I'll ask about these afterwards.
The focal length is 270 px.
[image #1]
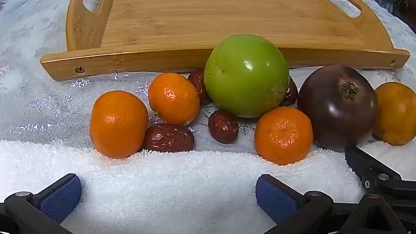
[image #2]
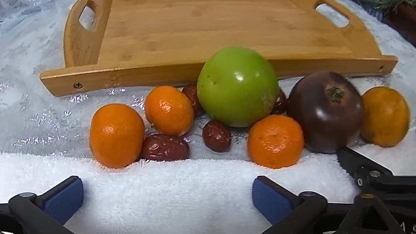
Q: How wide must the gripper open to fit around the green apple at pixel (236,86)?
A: 5.7 cm.
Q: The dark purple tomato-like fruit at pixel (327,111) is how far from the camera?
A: 16.6 cm.
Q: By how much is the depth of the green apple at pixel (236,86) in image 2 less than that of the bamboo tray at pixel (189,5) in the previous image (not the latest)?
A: 13.1 cm.
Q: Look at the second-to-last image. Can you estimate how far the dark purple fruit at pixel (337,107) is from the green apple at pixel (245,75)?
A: 6.8 cm.
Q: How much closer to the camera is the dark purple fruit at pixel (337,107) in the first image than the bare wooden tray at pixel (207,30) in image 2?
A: 14.5 cm.
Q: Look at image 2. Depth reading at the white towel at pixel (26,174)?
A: 16.2 cm.
